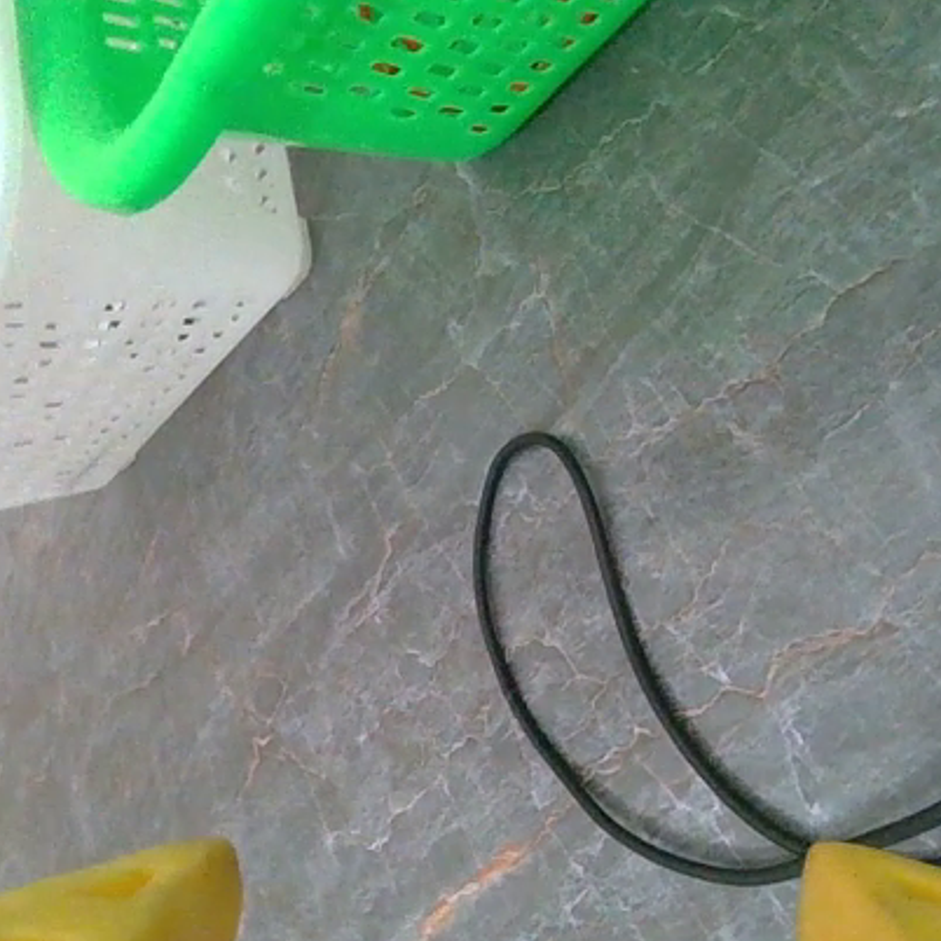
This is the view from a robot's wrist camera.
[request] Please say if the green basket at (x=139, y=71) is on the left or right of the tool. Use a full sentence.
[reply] To bring the tool in line with the green basket at (x=139, y=71), nudge it left.
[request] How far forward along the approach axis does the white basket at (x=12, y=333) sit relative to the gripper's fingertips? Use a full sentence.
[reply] The forward distance from the fingertips along the gripper's pointing direction to the white basket at (x=12, y=333) is 16.5 cm.
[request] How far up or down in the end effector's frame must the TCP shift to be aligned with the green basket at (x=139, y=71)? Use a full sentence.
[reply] The up/down move of the end effector in its own frame that lines it up with the green basket at (x=139, y=71) is 7.9 cm up.
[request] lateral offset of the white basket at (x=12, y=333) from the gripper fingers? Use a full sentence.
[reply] Measured sideways from the fingers, the position of the white basket at (x=12, y=333) is 13.1 cm left.
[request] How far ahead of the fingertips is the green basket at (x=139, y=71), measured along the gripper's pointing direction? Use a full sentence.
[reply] Counting only the direction the gripper points, the green basket at (x=139, y=71) is ahead of the jaw tips by 17.1 cm.
